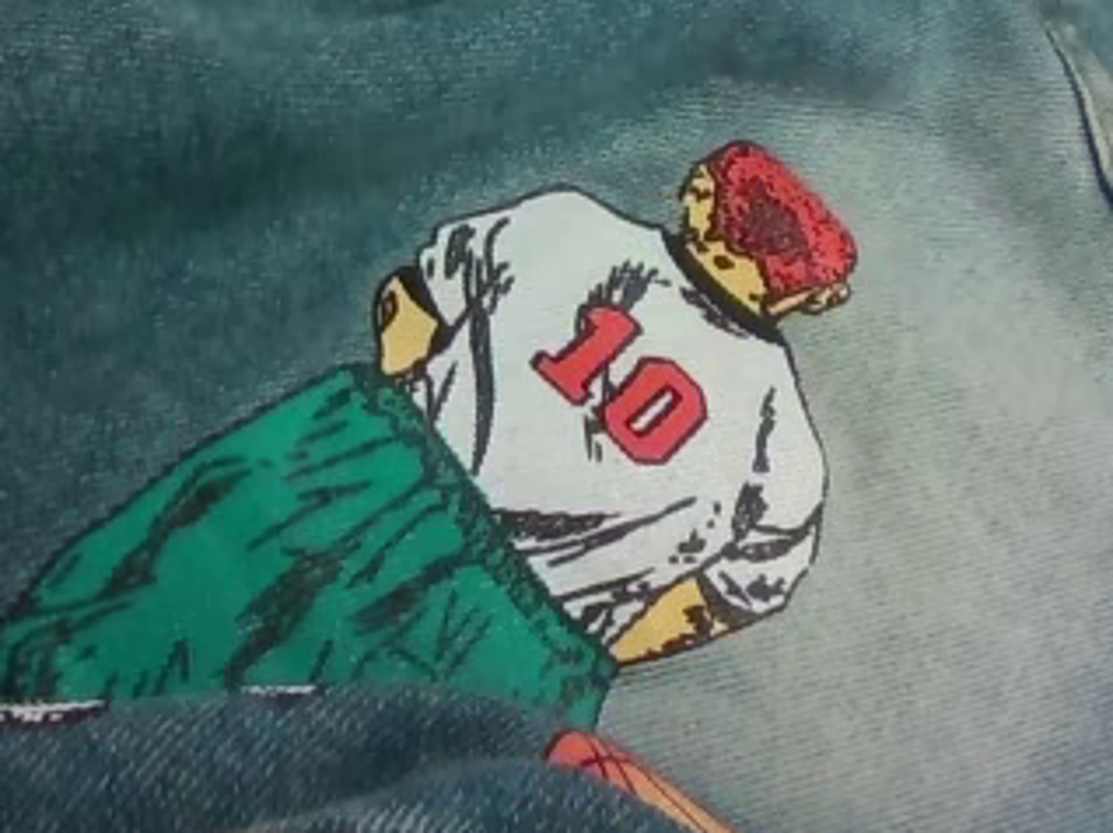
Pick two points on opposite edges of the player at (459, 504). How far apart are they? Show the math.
Physical size ≈ 4.5 cm
Opposite edges: (344, 371), (609, 678)
Apparent size = √((609 − 344)² + (678 − 371)²) = 406 px
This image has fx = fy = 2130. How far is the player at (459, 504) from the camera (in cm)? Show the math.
Distance = focal length × physical size ÷ apparent size = 2130 × 4.5 ÷ 406 = 23.6 cm
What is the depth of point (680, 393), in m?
0.260
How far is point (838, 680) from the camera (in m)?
0.251
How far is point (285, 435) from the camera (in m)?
0.231
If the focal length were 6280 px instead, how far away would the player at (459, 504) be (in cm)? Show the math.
Distance = focal length × physical size ÷ apparent size = 6280 × 4.5 ÷ 406 = 69.6 cm
